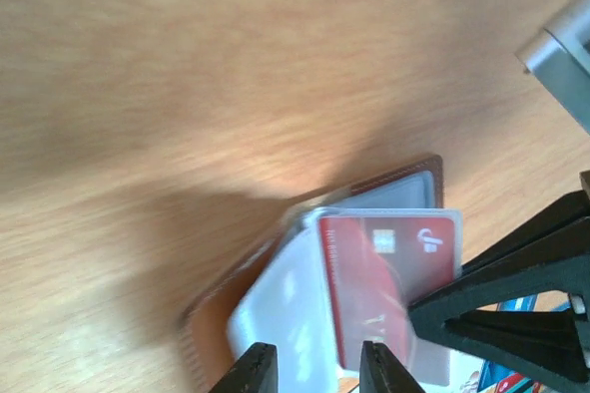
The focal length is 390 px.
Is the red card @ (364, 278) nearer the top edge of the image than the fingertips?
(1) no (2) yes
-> 2
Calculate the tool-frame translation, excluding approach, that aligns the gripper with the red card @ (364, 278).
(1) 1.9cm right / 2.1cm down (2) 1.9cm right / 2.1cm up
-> 1
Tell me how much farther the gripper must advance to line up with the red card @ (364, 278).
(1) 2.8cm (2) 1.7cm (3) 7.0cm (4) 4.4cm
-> 3
